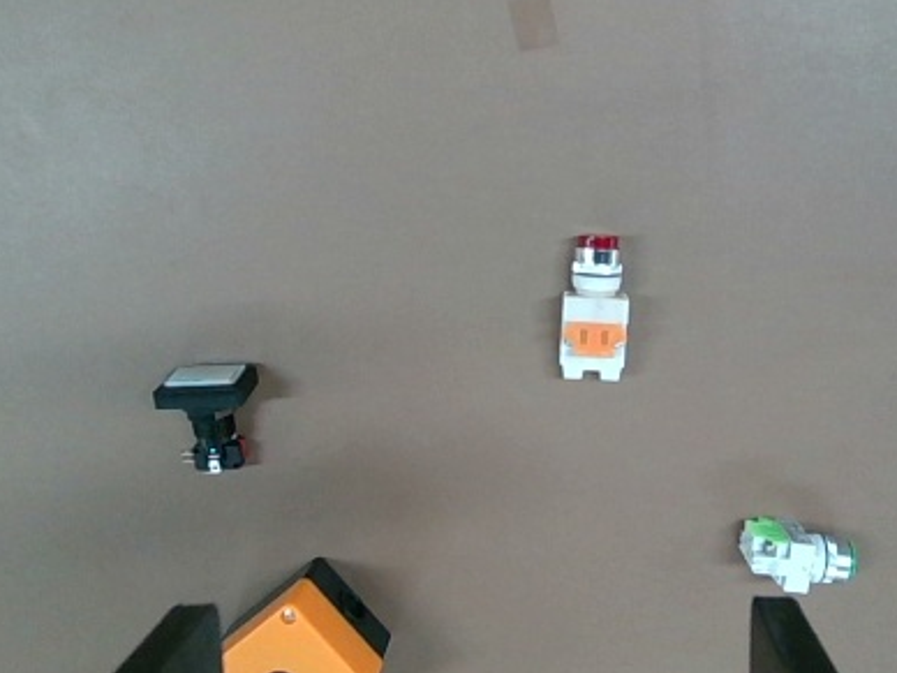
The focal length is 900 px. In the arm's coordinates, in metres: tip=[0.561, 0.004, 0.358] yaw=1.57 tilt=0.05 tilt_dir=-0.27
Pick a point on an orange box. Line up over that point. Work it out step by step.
Orange box: pixel (301, 664)
Spot straight below the gripper: (540, 300)
Gap right in the image ≈ -0.133 m
Gap up in the image ≈ -0.189 m
Image right, in the arm's axes = (cos(yaw), sin(yaw)) = (cos(1.57), sin(1.57)) = (0.001, 1.000)
Image up, in the arm's axes = (-sin(yaw), cos(yaw)) = (-1.000, 0.001)
Move = gap right × image right + gap up × image up = -0.133 × (0.001, 1.000) + (-0.189) × (-1.000, 0.001) = (0.189, -0.133) m
Target = tip + move = (0.561, 0.004) + (0.189, -0.133) = (0.750, -0.129) m
Length of the move = √(0.189² + (-0.133)²) = 0.231 m
Lined up to begin with (within 0.02 m)? 0.231 ≥ 0.02, so no
